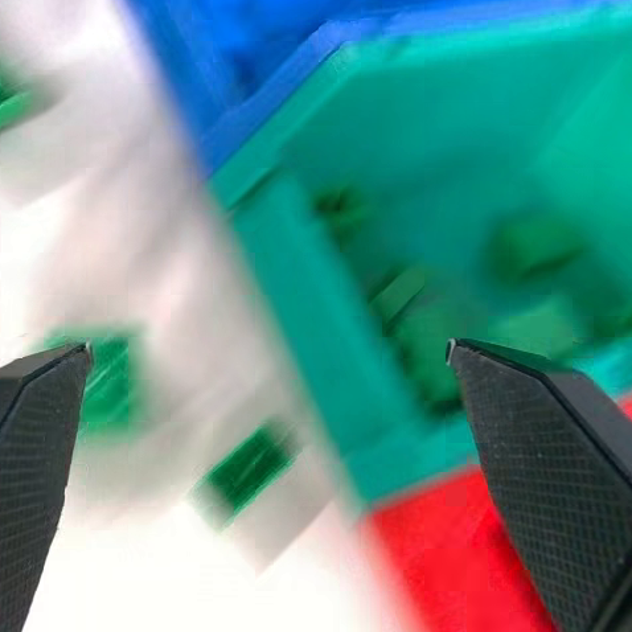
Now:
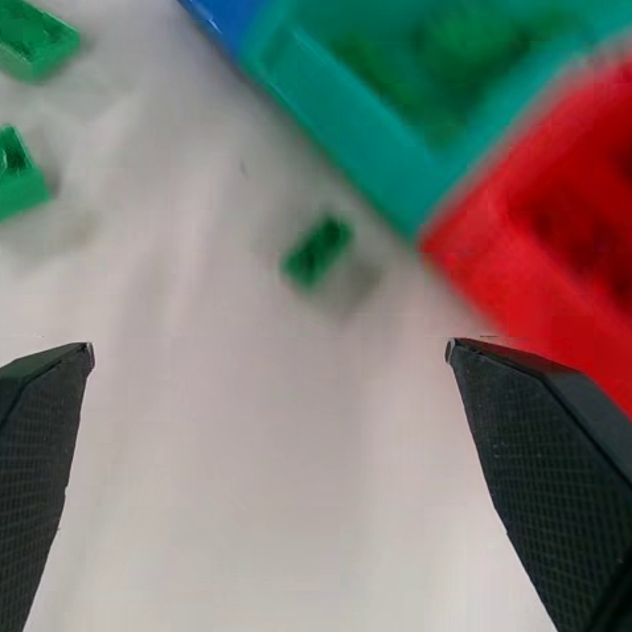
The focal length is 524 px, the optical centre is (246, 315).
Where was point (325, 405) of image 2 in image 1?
out of view
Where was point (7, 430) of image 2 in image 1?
on the gripper
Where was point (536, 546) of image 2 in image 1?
on the gripper
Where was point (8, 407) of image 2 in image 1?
on the gripper
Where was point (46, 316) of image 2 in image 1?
out of view
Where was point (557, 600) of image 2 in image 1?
on the gripper
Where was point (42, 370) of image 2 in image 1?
on the gripper
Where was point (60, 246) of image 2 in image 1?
out of view
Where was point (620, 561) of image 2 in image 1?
on the gripper
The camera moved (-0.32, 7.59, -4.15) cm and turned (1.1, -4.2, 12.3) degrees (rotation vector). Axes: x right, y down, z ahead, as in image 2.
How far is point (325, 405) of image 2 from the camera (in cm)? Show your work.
Same point in image 1: out of view, so can't triangulate
Depth by eye ~ 19.5 cm
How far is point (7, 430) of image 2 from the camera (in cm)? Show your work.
Same point in image 1: it moves with the camera, so can't triangulate
Depth by eye ~ 6.7 cm
